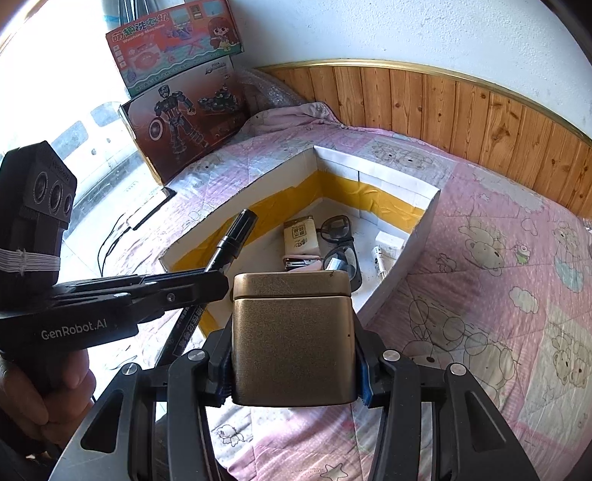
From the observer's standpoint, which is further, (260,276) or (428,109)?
(428,109)

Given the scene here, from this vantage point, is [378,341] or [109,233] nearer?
[378,341]

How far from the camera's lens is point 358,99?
60.6 cm

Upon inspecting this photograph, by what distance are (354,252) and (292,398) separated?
27.6 centimetres

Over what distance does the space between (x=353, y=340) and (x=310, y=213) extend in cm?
36.6

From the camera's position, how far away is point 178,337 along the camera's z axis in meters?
0.126

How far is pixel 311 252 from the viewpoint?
0.355m

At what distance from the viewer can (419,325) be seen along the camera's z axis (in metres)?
0.264

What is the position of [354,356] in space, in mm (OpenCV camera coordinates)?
(21, 42, 76)

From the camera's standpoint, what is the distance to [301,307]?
0.082m

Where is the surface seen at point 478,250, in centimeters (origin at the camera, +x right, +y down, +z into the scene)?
(31.3, 1.3, 31.2)

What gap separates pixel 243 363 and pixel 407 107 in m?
0.694

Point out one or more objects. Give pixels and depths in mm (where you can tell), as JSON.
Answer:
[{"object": "marker", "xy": [233, 239], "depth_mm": 152}, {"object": "box", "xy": [408, 258]}, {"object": "gold tin", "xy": [292, 335], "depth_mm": 77}]

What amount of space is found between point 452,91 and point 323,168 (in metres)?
0.422

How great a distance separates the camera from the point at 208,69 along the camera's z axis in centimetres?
62.9

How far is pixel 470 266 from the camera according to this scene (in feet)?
0.980

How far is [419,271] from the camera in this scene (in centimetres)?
31.7

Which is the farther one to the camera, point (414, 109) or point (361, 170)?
point (414, 109)
